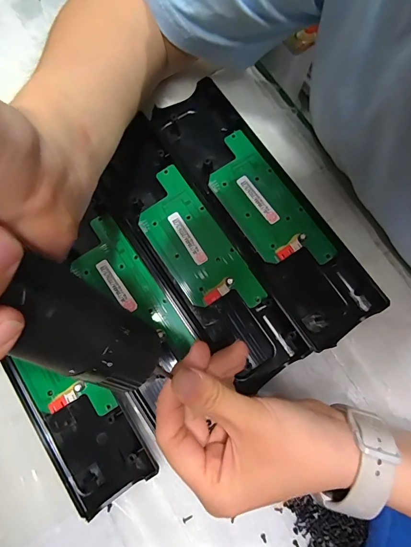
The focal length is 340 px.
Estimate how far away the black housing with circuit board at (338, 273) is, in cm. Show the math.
Edges: (175, 105), (354, 328)
Real size: about 24.4 cm
Apparent size = sqrt((354 - 175)^2 + (328 - 105)^2) = 286 px
Depth = focal length * real size / apparent size = 340 * 24.4 / 286 = 29.0 cm
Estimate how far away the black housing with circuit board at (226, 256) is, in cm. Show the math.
Edges: (119, 145), (281, 371)
Real size: about 23.3 cm
Apparent size = sqrt((281 - 119)^2 + (371 - 145)^2) = 278 px
Depth = focal length * real size / apparent size = 340 * 23.3 / 278 = 28.5 cm
